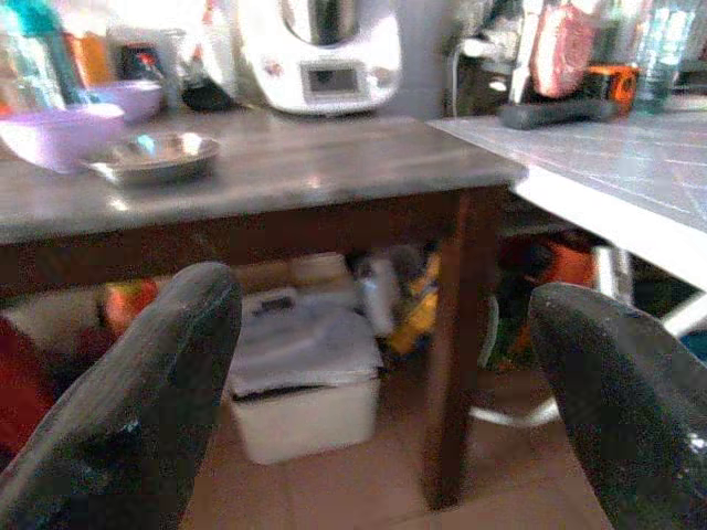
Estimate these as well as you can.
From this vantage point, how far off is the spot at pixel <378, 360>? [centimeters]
Roughly 91.3 centimeters.
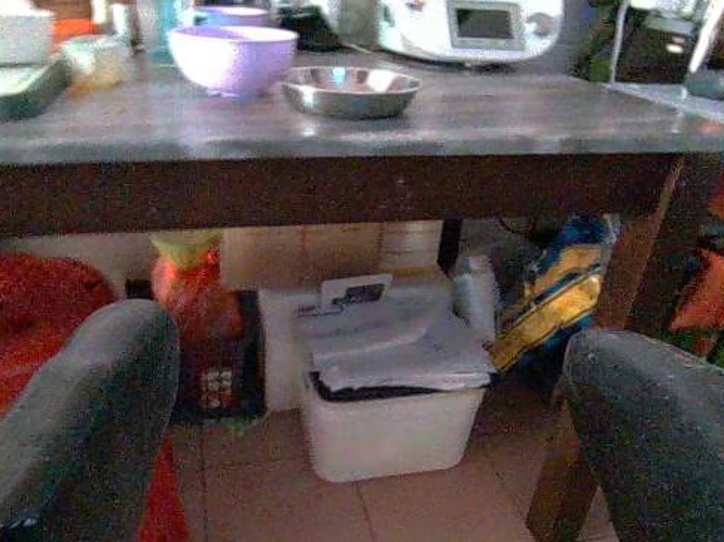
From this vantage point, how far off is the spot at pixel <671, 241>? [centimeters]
Roughly 71.9 centimeters.
